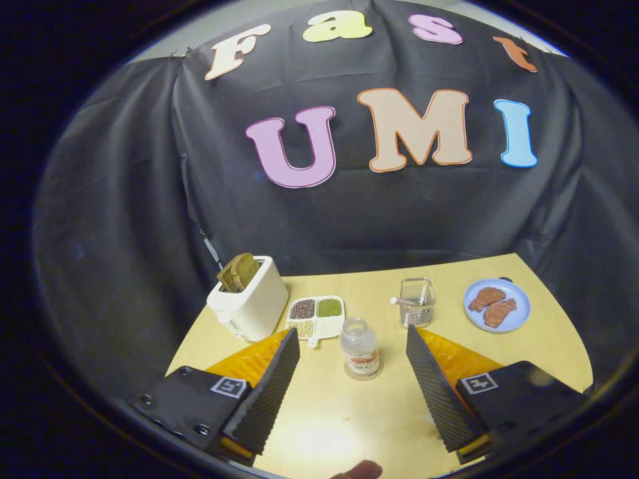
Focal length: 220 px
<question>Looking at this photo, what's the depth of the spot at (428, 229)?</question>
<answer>~699 millimetres</answer>
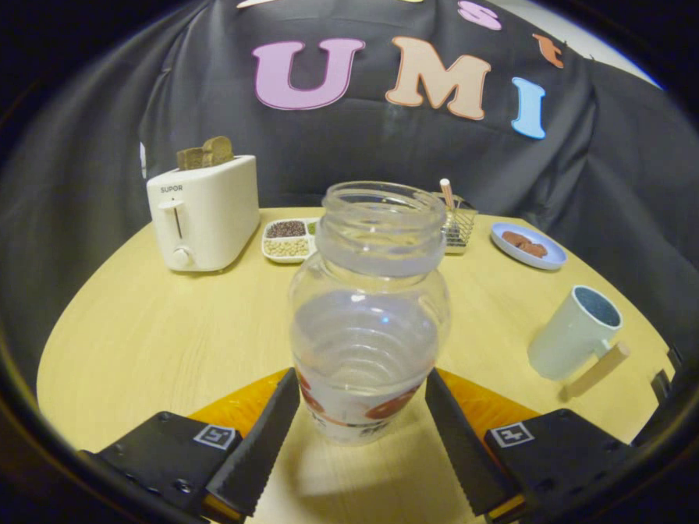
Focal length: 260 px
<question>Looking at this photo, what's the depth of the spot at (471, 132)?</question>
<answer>~657 millimetres</answer>
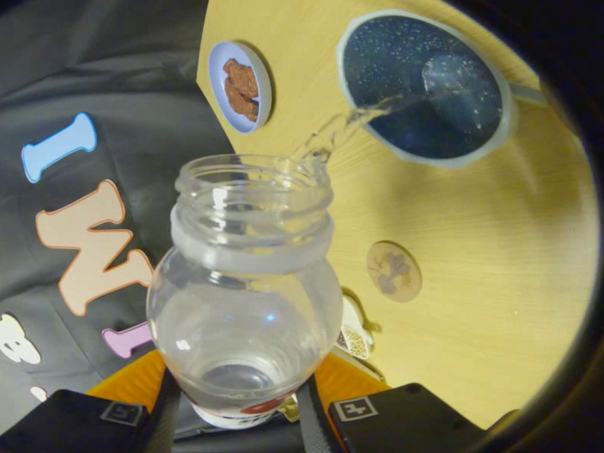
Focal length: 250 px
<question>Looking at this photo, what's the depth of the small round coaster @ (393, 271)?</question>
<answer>~312 millimetres</answer>
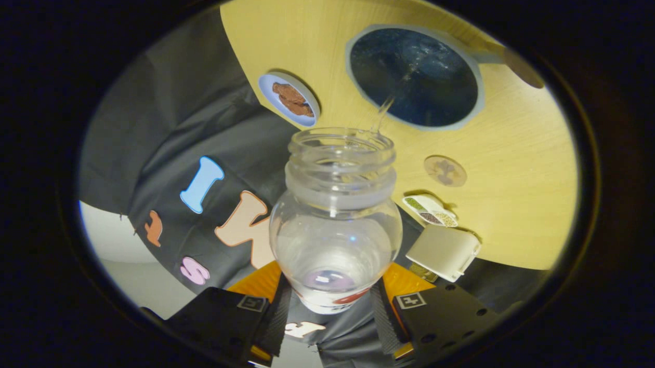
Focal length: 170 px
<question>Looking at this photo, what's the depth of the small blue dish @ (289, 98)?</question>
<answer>~379 millimetres</answer>
